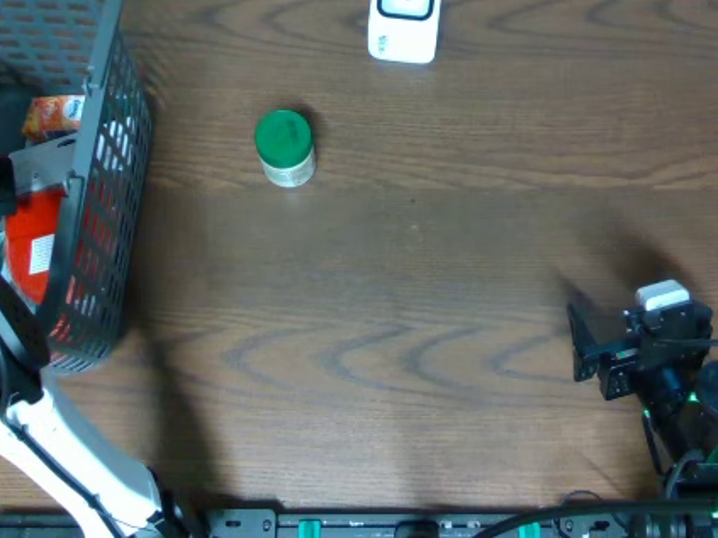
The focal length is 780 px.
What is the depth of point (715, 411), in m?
0.625
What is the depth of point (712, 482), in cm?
67.2
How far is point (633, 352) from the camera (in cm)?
74.1
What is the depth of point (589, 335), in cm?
76.5
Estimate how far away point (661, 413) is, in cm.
71.5
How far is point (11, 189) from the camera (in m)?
0.849
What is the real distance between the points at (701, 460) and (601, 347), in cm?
14.2
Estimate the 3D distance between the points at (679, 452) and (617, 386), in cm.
9.4
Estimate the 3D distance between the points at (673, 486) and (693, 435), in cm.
4.7
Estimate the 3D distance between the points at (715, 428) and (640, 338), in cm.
13.7
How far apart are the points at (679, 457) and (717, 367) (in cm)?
9.7
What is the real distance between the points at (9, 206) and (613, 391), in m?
0.668
